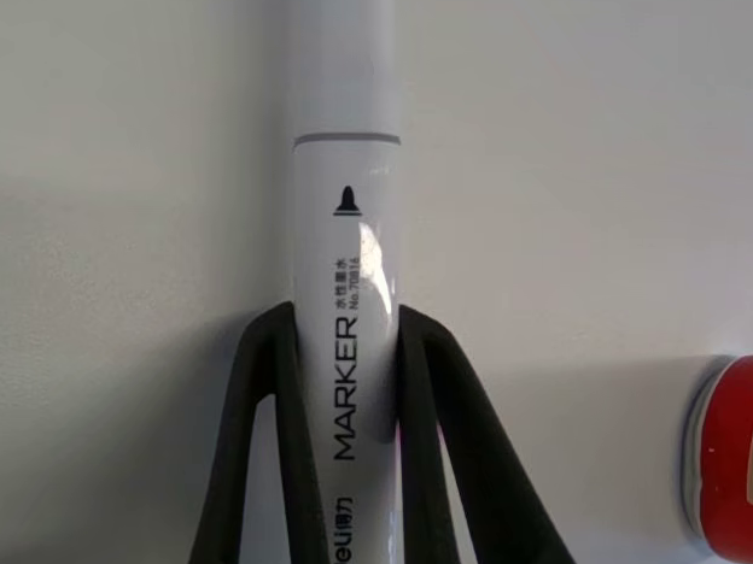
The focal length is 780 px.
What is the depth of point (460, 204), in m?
0.166
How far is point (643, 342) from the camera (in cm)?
20.6
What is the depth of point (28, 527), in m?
0.115
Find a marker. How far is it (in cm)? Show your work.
Location: (343, 97)
Opposite edges: (296, 313), (397, 313)
Size in pixels = 397 - 296 = 101 px
Actual size ≈ 1.5 cm
Distance from the camera = focal length * actual size / size in pixels = 780 * 1.5 / 101 = 11.6 cm
